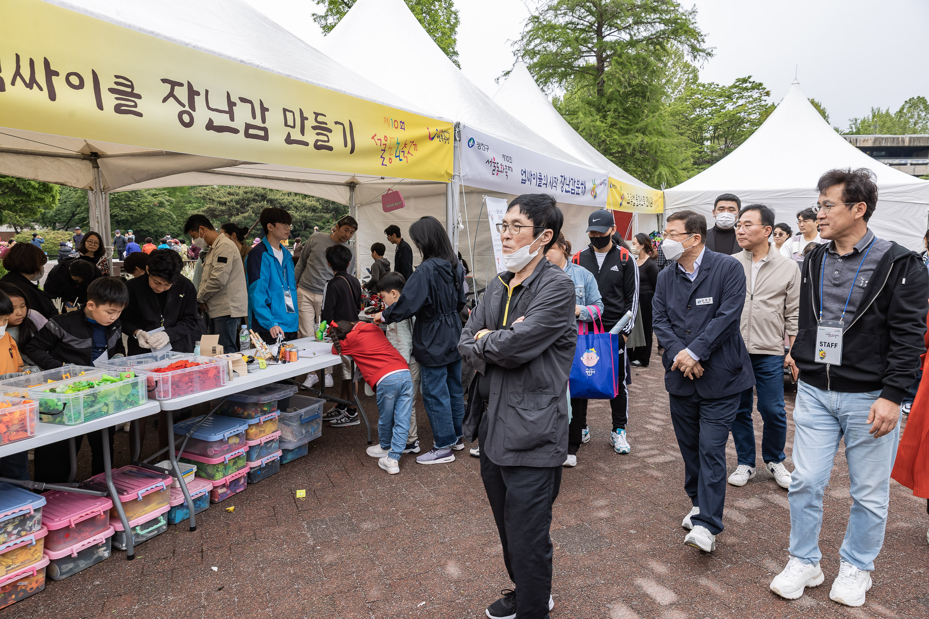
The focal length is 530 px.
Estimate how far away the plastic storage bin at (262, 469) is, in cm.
373.2
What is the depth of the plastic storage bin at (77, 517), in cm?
263.1
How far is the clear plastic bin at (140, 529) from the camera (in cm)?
288.7
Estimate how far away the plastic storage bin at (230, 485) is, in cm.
343.6
